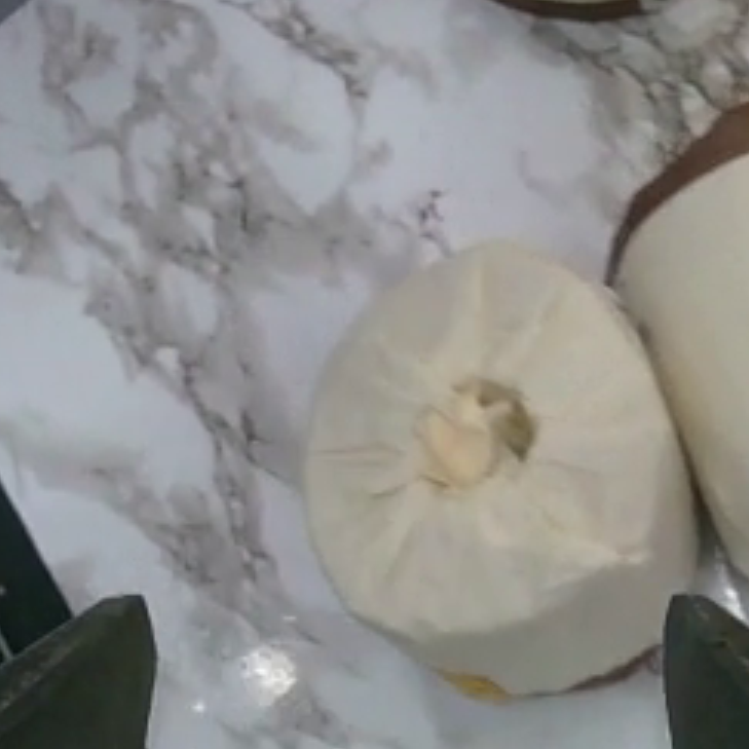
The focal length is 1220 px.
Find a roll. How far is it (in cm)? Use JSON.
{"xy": [500, 513], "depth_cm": 33.0}
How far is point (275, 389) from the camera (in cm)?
49.2
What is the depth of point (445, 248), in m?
0.490
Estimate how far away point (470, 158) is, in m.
0.501
